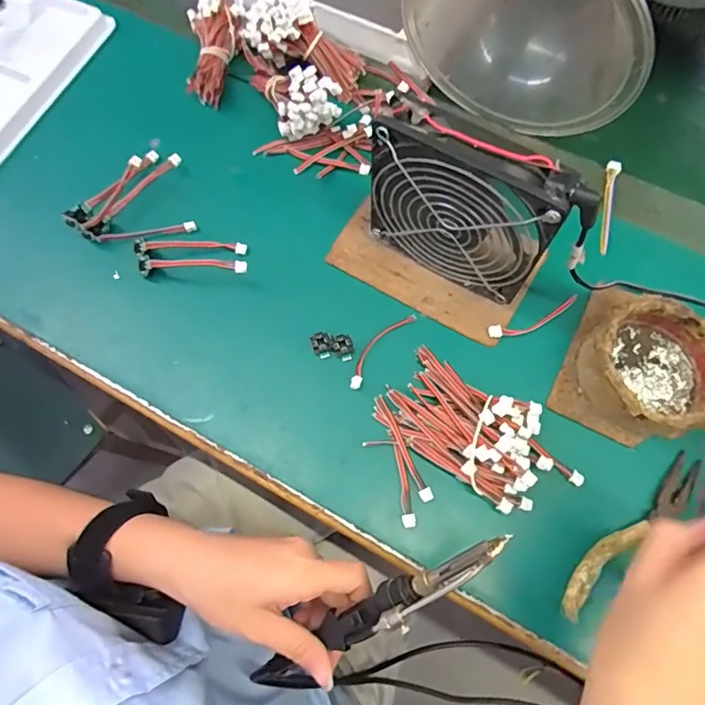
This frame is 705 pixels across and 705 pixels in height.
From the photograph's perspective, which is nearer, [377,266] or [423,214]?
[423,214]

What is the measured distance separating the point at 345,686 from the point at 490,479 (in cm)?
24.8

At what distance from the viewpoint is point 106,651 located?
259mm

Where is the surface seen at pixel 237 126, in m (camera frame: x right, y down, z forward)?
(-0.099, -0.195, 0.432)

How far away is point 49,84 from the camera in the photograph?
1.453ft

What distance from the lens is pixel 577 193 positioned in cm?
25.3

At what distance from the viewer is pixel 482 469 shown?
31.9cm

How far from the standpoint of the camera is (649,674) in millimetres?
203

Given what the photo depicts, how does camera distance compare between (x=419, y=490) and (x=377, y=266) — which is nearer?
(x=419, y=490)

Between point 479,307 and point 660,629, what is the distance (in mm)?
224

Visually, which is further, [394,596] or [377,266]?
[377,266]

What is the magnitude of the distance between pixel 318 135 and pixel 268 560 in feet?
1.088

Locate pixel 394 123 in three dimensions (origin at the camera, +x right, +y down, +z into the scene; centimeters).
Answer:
(2.3, -12.8, 27.8)

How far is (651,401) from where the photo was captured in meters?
0.336

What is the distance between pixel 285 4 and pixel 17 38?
26.5cm

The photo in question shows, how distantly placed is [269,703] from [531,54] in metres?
0.537

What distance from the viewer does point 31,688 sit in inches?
8.77

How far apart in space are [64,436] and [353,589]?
0.488 meters

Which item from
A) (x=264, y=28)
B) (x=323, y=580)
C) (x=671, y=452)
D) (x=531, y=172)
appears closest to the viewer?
(x=531, y=172)

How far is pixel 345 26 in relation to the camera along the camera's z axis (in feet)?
1.446

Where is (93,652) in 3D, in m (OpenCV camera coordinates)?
(-0.131, 0.151, 0.252)

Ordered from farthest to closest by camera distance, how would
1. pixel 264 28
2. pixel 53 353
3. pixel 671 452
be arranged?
pixel 264 28
pixel 53 353
pixel 671 452

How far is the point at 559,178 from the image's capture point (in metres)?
0.259
